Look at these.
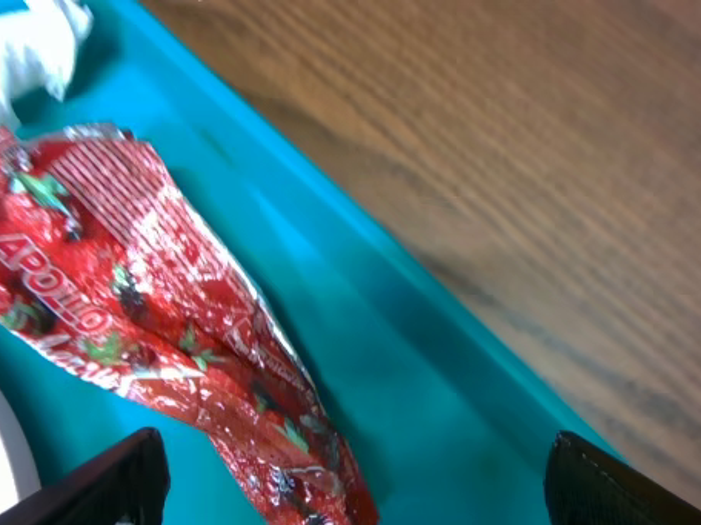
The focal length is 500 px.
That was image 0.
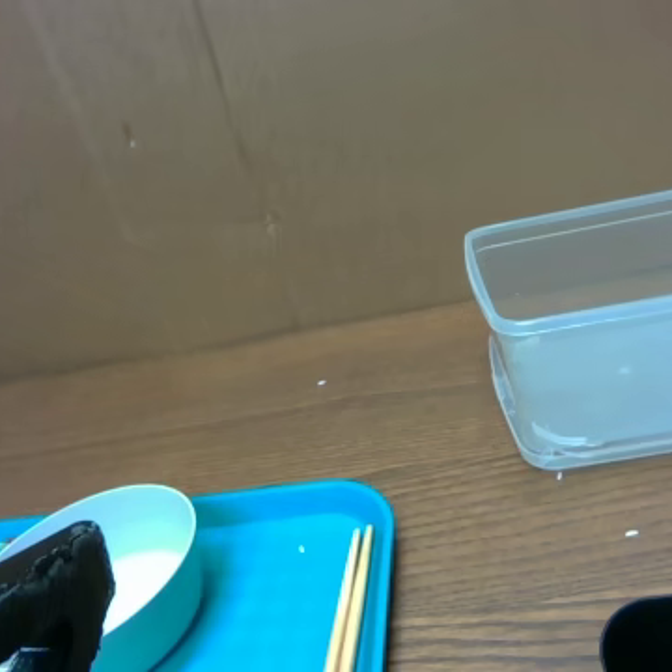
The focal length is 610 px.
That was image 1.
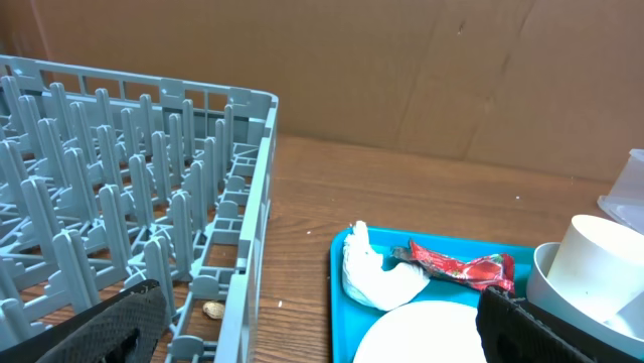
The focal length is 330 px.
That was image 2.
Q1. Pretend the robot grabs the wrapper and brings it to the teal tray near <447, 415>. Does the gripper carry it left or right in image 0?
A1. right

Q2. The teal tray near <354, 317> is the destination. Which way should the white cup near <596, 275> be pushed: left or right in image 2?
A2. left

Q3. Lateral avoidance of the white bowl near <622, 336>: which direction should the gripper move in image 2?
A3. left

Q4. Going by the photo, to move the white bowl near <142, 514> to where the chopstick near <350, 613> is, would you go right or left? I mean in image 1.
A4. right

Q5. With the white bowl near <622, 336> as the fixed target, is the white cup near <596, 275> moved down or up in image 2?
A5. down

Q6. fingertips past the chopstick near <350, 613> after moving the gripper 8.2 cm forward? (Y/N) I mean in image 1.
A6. N

